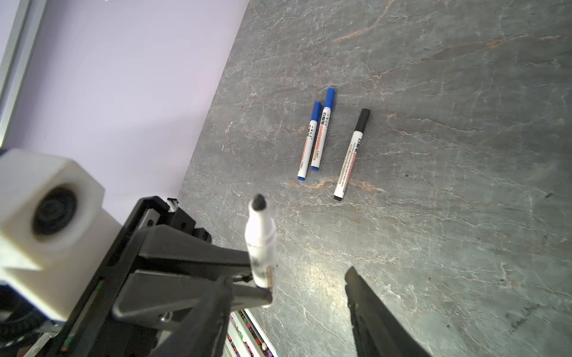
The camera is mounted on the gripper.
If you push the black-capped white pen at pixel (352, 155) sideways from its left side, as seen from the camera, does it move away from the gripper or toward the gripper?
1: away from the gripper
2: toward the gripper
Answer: 1
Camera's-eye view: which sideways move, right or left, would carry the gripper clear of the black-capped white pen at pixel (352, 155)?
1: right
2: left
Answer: 2
